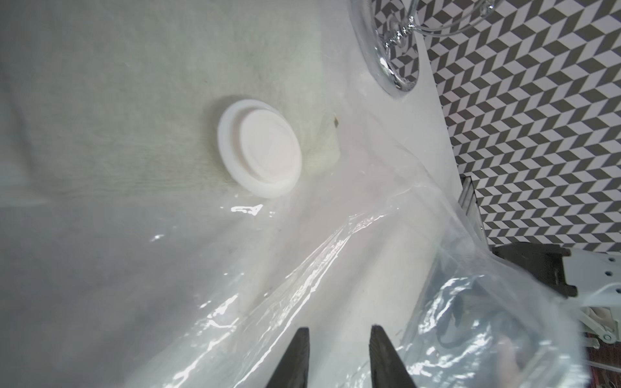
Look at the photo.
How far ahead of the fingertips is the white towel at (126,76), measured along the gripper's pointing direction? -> 4.6 cm
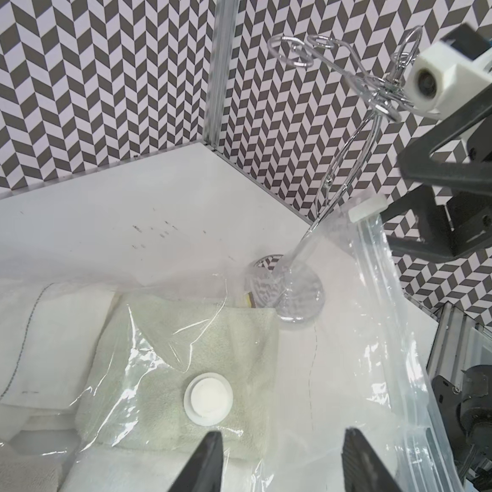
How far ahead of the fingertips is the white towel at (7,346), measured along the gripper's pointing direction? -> 18.5 cm
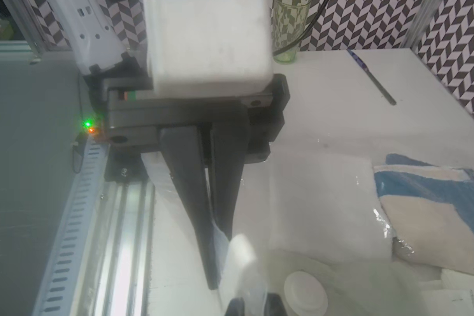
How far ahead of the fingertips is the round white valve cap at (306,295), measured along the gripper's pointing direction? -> 16.5 cm
